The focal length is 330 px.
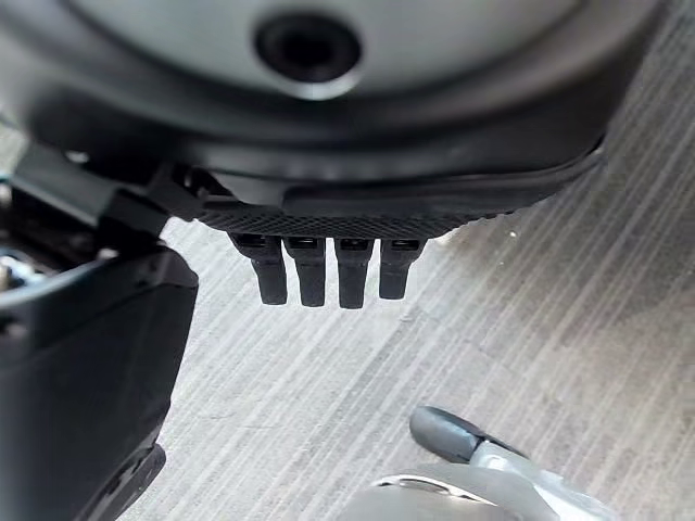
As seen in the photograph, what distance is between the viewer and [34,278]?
0.207 feet

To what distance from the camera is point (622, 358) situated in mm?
561

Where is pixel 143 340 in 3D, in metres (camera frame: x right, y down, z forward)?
(-0.049, 0.017, 0.080)

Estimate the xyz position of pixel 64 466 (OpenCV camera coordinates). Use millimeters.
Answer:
(-59, 40, 67)

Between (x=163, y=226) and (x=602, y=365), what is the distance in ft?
2.31

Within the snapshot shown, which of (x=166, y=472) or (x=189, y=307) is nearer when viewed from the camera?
(x=189, y=307)

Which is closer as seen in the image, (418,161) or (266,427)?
(418,161)

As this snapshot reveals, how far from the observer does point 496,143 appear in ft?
0.20

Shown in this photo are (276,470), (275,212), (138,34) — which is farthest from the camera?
(276,470)

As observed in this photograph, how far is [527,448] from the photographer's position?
53.8cm

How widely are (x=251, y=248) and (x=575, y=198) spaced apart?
0.72 metres

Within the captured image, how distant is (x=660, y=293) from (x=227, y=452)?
82.8 cm

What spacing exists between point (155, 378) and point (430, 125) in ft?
0.30

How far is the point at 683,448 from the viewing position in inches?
20.19

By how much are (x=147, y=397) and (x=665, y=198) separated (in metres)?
0.88

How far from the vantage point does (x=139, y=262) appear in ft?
0.23

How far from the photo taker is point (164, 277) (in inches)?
3.13

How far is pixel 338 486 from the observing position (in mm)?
560

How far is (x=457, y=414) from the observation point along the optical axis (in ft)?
1.85

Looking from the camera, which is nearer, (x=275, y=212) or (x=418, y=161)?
(x=418, y=161)

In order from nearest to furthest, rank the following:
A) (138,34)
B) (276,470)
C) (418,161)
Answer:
(138,34), (418,161), (276,470)

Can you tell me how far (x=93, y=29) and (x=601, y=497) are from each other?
74.4 centimetres

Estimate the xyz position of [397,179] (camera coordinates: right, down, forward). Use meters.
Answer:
(0.010, -0.019, 0.066)
